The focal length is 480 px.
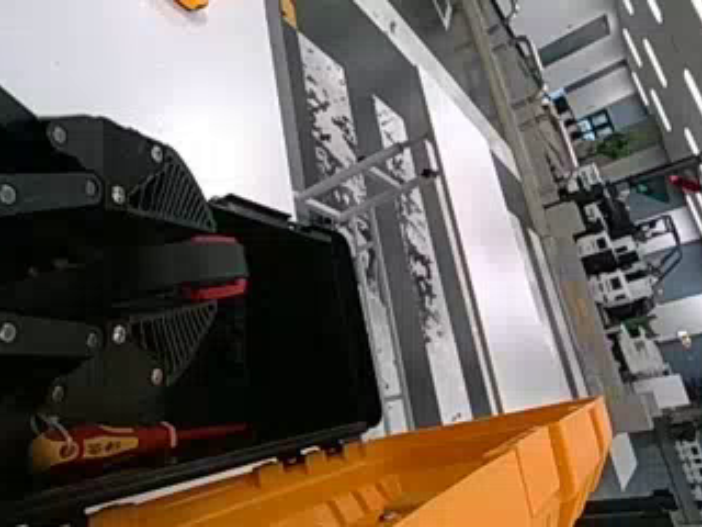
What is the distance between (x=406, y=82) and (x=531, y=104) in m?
4.202

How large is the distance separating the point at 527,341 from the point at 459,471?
1.146 m

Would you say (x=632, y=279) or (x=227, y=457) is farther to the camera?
(x=632, y=279)

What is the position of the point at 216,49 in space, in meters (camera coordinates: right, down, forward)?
(-0.178, -0.283, 0.631)

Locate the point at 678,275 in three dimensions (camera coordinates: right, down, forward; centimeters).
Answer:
(749.9, 27.8, 1060.1)

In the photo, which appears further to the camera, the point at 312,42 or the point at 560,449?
the point at 312,42

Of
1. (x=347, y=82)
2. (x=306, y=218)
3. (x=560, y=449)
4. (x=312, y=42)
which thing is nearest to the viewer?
(x=560, y=449)

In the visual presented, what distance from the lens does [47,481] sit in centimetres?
29.4

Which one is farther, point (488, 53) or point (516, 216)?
point (488, 53)

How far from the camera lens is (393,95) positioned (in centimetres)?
331.8

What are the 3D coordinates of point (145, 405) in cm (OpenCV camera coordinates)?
(-16.1, 11.1, 37.8)

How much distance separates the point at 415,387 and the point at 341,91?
1.639 m

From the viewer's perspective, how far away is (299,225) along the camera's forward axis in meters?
0.400

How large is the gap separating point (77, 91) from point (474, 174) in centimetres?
127.9

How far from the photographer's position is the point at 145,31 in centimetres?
53.8

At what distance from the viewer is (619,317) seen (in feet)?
27.853

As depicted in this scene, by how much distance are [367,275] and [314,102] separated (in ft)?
2.993

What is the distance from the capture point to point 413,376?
2.293m

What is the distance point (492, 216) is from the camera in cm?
155.5

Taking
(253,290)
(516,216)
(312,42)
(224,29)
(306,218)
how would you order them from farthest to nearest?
(516,216), (312,42), (306,218), (224,29), (253,290)

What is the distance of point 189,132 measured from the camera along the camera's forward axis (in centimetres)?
54.4

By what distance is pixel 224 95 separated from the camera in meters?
0.617

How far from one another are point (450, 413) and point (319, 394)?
2.216 metres
